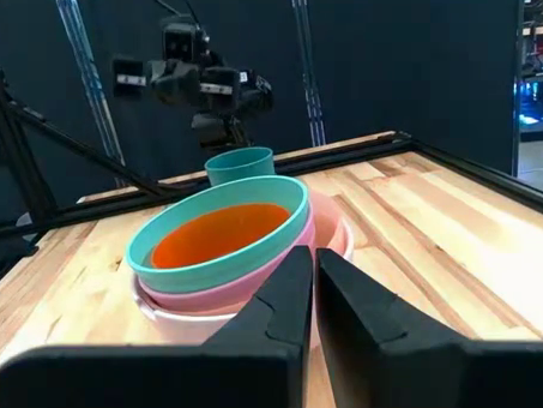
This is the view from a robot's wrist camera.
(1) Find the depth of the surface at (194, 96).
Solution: 0.555 m
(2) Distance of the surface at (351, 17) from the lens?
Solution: 1.506 m
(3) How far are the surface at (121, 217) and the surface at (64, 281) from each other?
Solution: 0.220 m
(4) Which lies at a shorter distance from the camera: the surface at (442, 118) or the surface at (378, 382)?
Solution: the surface at (378, 382)
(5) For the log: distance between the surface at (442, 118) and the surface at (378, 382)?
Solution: 1.785 m
